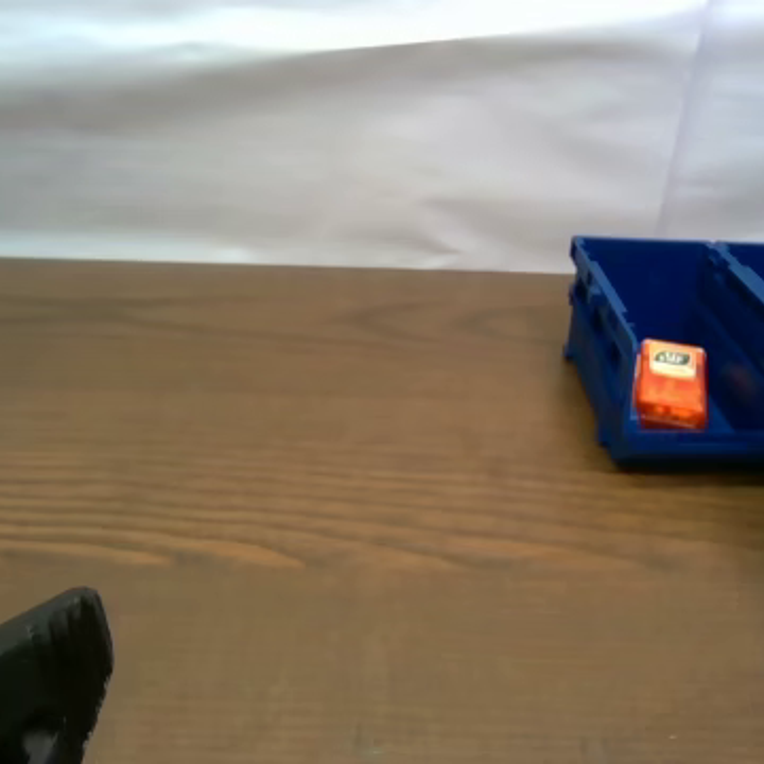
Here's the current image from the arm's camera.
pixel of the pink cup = can't see any pink cup
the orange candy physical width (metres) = 0.040
